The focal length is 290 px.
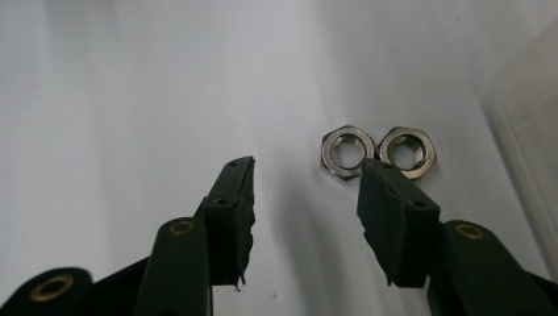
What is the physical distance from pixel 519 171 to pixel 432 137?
0.04 meters

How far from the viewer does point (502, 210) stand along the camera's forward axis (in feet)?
0.39

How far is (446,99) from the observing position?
0.13 m

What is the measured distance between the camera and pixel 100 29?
0.16m

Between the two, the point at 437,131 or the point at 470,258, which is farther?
the point at 437,131

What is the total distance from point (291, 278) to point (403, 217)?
6.9 centimetres

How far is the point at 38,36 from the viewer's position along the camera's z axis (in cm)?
16.4

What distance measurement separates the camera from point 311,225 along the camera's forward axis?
0.13 metres

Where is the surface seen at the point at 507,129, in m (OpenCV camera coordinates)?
(0.099, -0.012, 0.123)

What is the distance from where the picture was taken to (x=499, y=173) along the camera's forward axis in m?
0.12

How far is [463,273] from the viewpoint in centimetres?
5.4

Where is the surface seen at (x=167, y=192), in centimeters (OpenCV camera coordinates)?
(-5.3, 1.7, 13.7)

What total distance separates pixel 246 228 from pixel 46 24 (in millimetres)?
178

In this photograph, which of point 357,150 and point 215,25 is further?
point 215,25

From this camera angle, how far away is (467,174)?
121 millimetres

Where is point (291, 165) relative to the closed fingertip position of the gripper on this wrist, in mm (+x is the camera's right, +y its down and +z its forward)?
(-3, -3, 19)

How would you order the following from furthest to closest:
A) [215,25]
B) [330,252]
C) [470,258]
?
[215,25], [330,252], [470,258]

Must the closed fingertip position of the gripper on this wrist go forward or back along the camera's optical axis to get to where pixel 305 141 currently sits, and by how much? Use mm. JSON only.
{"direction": "forward", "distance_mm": 20}

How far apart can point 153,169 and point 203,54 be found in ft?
0.21

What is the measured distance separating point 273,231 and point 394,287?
2.17 inches

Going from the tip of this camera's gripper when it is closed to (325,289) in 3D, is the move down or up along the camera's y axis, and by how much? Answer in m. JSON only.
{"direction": "down", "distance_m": 0.049}

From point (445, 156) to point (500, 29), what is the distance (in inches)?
2.60

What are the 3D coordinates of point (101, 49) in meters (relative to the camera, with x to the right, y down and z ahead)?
(-0.097, -0.060, 0.157)

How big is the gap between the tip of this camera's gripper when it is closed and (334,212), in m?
0.03

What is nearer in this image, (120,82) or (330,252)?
(330,252)

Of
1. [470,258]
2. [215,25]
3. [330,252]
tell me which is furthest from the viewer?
[215,25]

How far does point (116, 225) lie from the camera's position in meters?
0.14
